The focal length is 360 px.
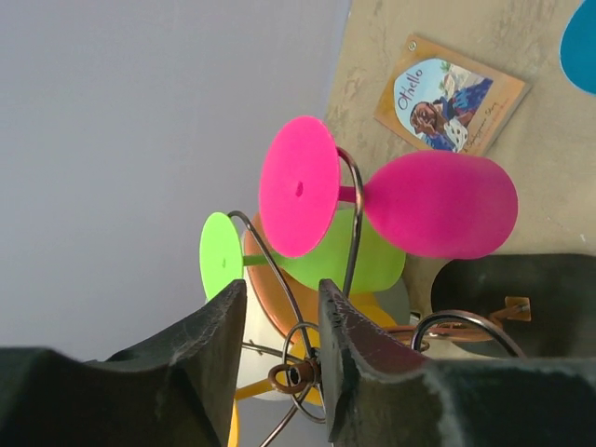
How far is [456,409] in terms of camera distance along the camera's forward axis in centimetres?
3.2

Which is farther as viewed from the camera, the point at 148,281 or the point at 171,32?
the point at 148,281

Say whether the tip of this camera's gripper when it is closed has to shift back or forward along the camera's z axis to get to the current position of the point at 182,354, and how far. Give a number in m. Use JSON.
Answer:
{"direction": "back", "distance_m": 0.074}

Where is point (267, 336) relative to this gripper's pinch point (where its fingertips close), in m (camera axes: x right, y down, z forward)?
(-0.030, 0.094, 0.245)

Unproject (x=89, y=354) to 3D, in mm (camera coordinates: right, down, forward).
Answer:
(-364, 218, 613)

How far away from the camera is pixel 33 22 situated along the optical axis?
0.436 meters

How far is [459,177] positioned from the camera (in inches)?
9.32

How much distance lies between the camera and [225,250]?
0.266m

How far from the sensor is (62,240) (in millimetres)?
534

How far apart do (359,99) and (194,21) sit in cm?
28.5

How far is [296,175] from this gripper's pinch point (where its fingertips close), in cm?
7.4

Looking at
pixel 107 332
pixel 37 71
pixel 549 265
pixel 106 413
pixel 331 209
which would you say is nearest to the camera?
pixel 106 413

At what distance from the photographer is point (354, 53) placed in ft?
2.053

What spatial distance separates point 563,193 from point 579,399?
0.434m

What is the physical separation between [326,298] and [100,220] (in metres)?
0.539

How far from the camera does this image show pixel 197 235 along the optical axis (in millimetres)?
651

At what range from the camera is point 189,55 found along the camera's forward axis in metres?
0.542

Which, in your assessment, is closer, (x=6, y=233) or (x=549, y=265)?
(x=549, y=265)

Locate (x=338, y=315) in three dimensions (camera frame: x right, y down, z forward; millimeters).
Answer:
(10, 25, 103)

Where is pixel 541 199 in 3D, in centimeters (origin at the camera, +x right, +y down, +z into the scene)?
(26.5, -3.0, 39.7)

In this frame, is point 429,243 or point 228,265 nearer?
point 429,243

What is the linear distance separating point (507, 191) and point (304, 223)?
156 mm

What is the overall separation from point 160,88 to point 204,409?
1.807 ft

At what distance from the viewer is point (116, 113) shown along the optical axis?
1.694 feet

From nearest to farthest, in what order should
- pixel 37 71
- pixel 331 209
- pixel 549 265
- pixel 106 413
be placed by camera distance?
pixel 106 413, pixel 331 209, pixel 549 265, pixel 37 71

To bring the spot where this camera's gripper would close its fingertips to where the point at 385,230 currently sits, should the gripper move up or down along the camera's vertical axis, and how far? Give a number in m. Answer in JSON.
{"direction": "up", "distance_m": 0.022}

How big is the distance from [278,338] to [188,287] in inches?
13.75
